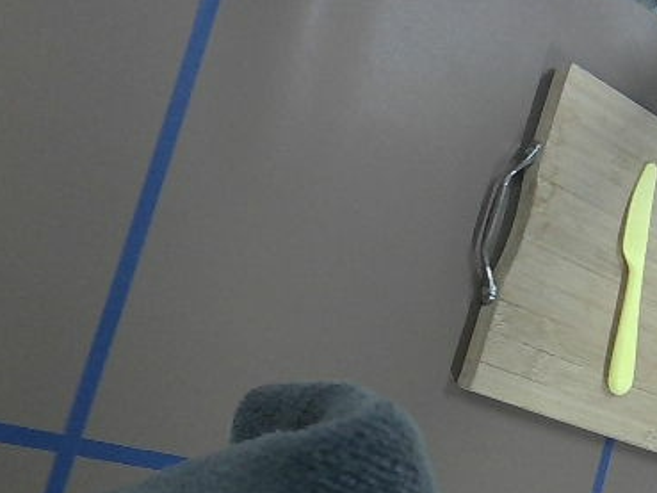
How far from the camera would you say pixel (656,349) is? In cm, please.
63

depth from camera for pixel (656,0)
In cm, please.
73

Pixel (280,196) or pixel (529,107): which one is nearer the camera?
pixel (280,196)

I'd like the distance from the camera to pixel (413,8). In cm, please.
54

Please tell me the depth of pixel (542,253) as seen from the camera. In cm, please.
57

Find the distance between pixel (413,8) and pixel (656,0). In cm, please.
30

